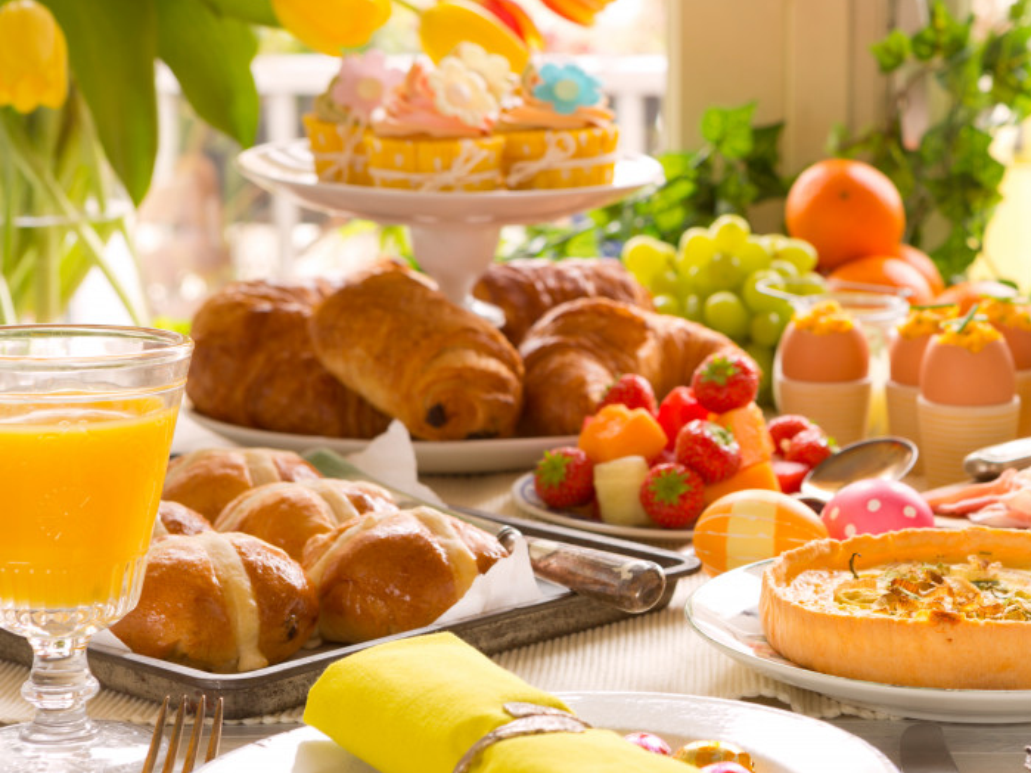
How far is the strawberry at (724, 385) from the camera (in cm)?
155.1
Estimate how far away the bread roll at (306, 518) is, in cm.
136.9
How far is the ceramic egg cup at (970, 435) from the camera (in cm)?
162.6
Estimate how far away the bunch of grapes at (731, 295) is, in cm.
195.0
